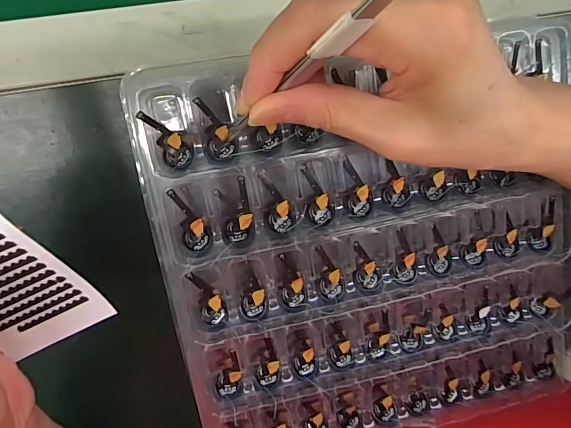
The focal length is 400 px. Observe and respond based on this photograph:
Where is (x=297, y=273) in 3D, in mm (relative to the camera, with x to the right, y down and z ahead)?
(8, 35, 245)

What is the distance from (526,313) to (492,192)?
0.098 m

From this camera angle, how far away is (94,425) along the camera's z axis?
1.118 ft

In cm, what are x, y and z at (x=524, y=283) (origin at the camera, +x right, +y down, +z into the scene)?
(16.5, 4.7, 27.5)

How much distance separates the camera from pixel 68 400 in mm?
338

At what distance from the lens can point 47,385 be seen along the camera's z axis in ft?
1.098

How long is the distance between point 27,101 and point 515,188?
0.317 meters

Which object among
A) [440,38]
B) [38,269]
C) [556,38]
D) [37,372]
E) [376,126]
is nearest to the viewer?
[440,38]

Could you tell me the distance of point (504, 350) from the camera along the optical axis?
28.1cm

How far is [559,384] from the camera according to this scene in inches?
11.55

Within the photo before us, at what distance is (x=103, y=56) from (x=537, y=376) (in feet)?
1.251

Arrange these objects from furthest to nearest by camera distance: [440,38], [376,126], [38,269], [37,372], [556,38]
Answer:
[37,372] → [556,38] → [38,269] → [376,126] → [440,38]

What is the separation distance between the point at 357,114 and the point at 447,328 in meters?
0.190

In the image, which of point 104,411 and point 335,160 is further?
point 104,411

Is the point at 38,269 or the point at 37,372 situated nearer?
the point at 38,269

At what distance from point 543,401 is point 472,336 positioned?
63mm

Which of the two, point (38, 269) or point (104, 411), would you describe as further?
point (104, 411)

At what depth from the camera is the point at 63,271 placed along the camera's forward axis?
206 millimetres

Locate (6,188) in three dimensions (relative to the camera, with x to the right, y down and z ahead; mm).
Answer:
(-185, -18, 273)

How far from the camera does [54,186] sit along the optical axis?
278 millimetres

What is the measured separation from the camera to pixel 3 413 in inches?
7.54

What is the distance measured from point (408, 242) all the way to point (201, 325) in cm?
13.6

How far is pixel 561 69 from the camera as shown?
0.233 meters
